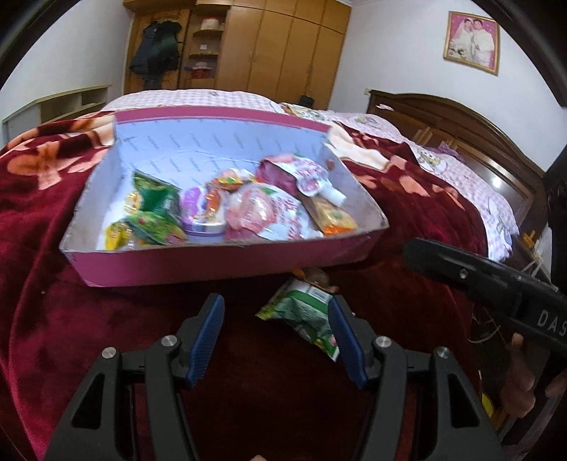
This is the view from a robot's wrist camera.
Need the closer of the pink box located at (198, 273) and the point at (150, 266) to the camera. Use a full sentence.
Of the pink box located at (198, 273) and the point at (150, 266), the shallower in depth is the point at (150, 266).

Need the closer of the point at (325, 382) and the point at (430, 237) to the camera. Use a full sentence.
Of the point at (325, 382) and the point at (430, 237), the shallower in depth is the point at (325, 382).

Need the closer of the point at (296, 369) and the point at (232, 194) to the camera. Use a full sentence.
Of the point at (296, 369) and the point at (232, 194), the shallower in depth is the point at (296, 369).

Need the closer of the point at (271, 107) and the point at (432, 315) to the camera. Use a full sentence.
Of the point at (271, 107) and the point at (432, 315), the shallower in depth is the point at (432, 315).

